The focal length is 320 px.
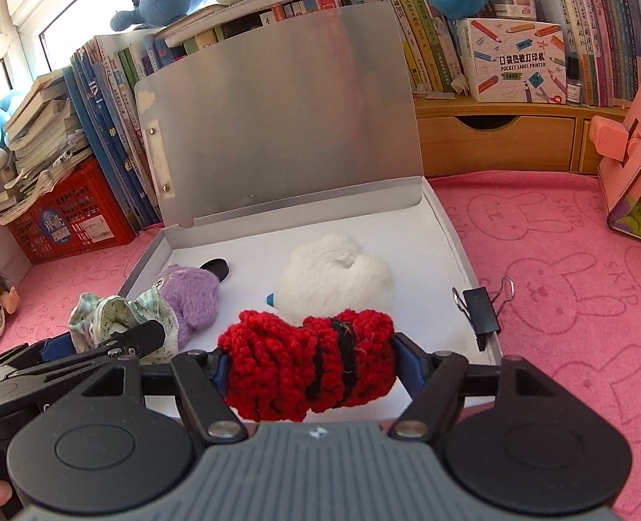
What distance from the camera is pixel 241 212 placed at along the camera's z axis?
1.065ft

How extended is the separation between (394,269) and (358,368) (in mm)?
148

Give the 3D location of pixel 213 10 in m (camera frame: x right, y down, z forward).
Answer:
(-0.123, -0.289, 0.269)

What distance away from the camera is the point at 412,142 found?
0.287m

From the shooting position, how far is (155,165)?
34.6 centimetres

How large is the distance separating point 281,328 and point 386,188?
0.218 metres

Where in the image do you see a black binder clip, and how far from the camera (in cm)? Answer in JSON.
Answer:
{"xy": [481, 311], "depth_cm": 16.6}

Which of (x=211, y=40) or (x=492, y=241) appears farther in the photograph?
(x=211, y=40)

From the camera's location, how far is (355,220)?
31.0cm

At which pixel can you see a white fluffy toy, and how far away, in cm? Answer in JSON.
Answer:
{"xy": [336, 275], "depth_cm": 20.4}

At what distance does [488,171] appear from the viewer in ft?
1.009

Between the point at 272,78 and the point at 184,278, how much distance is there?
215 mm

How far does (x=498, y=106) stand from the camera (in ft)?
0.899

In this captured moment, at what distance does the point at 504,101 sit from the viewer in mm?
274

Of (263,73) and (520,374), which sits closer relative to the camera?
(520,374)

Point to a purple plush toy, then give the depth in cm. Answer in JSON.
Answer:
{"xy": [192, 294], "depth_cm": 24.4}

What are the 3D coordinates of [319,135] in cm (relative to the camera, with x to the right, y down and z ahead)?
(-0.1, -12.6, 30.7)

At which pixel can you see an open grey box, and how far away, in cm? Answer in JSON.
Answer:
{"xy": [423, 252], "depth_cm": 25.6}

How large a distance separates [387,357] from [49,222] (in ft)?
2.016

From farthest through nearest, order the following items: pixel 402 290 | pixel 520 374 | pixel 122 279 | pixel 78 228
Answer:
pixel 78 228
pixel 122 279
pixel 402 290
pixel 520 374

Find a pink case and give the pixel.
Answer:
[631,159]

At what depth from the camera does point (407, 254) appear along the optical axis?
0.259m
